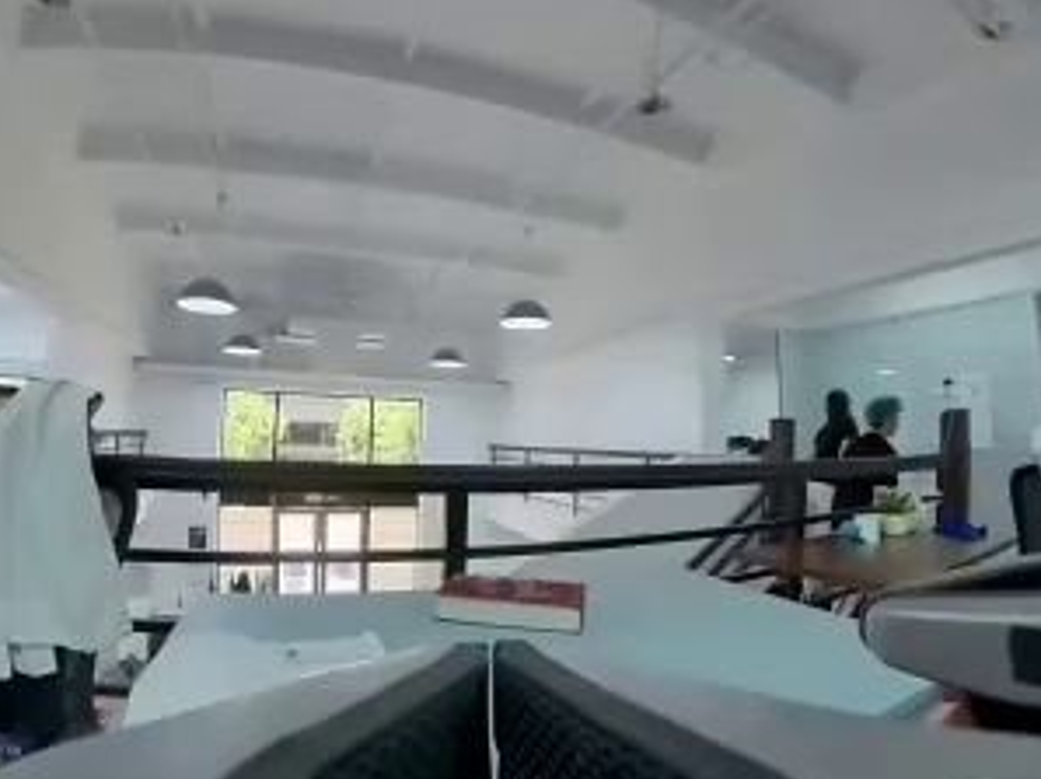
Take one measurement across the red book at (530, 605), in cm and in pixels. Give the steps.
Physical size ~ 27.1 cm
Endpoints: (438, 600), (585, 608)
Size in the image = sqrt((585 - 438)**2 + (608 - 600)**2) = 147 px
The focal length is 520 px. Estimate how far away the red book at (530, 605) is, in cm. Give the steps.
Distance = focal length * physical size / size in the image = 520 * 27.1 / 147 = 95.9 cm
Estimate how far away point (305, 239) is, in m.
5.466
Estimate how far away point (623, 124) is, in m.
4.059
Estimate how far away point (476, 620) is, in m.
0.933
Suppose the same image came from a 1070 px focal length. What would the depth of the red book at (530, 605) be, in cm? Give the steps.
Distance = focal length * physical size / size in the image = 1070 * 27.1 / 147 = 197.3 cm
